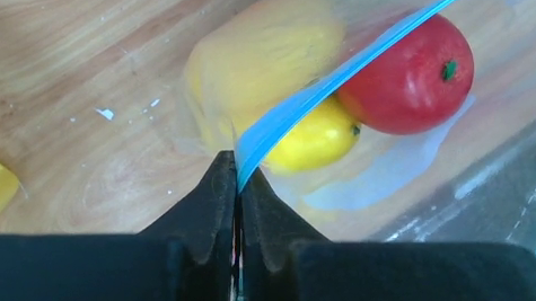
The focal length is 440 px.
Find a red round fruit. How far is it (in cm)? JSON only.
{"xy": [414, 87], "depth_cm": 24.3}
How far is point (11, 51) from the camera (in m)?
0.361
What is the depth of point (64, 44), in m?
0.366
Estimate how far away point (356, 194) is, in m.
0.403
